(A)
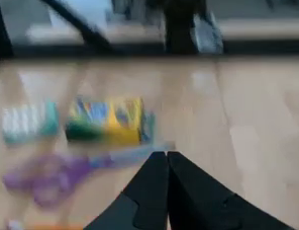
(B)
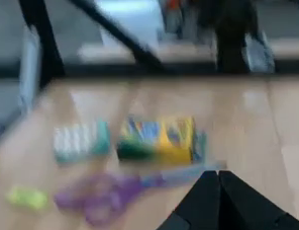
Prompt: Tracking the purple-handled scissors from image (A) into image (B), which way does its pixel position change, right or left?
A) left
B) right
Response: B

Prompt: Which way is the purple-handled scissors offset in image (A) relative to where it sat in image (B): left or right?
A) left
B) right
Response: A

